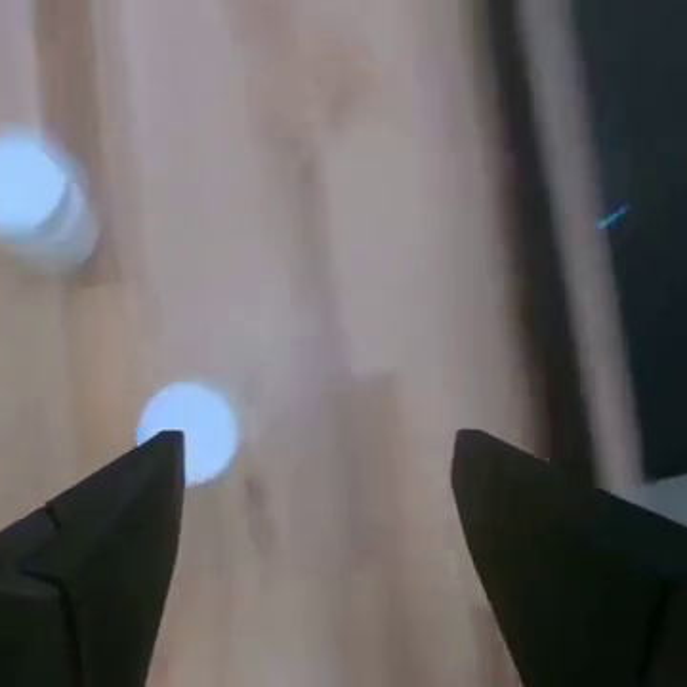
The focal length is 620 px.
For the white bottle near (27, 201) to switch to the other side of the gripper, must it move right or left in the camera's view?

Right.

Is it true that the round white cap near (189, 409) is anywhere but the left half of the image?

No.

